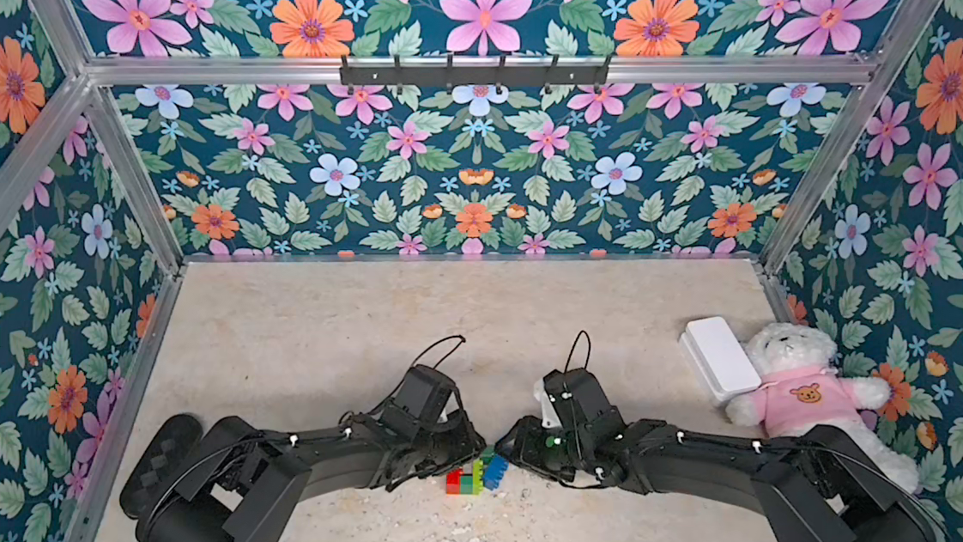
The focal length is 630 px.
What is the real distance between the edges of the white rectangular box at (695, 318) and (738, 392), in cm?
13.9
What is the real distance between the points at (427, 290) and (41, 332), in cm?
61.5
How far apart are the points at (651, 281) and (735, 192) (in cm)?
21.7
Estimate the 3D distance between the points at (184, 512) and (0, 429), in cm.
48.1
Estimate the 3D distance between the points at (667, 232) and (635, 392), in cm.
36.1
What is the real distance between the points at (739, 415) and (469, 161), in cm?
60.1
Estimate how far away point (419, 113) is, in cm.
102.6
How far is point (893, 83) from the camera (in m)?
0.944
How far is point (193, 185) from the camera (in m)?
1.132
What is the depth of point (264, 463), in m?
0.536
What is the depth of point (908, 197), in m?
0.915
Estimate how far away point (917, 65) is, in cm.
90.1
